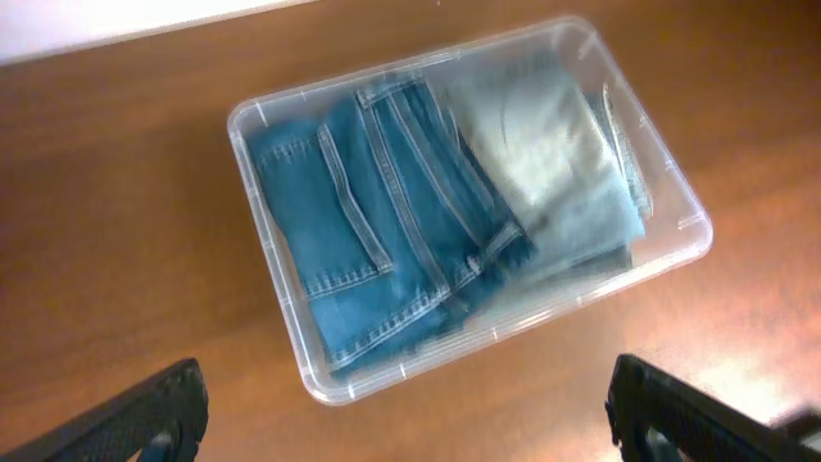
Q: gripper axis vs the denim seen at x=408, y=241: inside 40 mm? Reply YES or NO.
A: NO
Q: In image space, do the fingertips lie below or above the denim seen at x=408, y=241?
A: below
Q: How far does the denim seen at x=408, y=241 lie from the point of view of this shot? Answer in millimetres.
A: 366 mm
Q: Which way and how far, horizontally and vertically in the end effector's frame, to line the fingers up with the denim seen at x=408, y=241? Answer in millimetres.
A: 3 mm left, 96 mm down
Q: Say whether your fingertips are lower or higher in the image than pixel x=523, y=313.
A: lower
